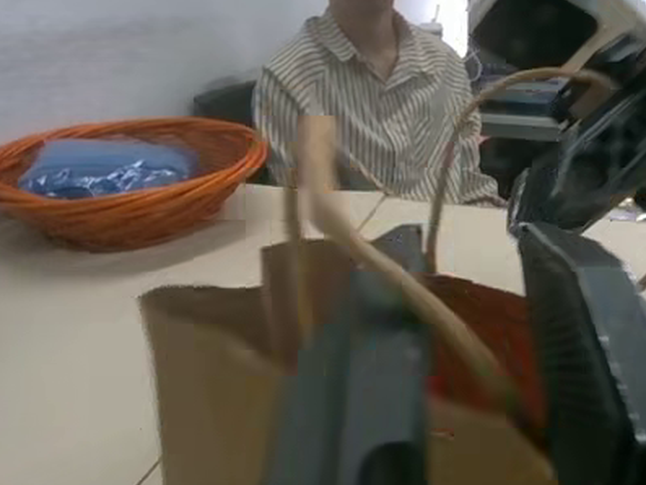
1. Tell me if the spot at (x=225, y=176) is farther away than the striped shirt seen at (x=378, y=114). Return a boolean.
false
2. Tell me if the spot at (x=26, y=194) is farther away than the spot at (x=542, y=28). Return a boolean.
true
3. Tell me if the spot at (x=283, y=70) is farther away than the spot at (x=580, y=142). Return a boolean.
true
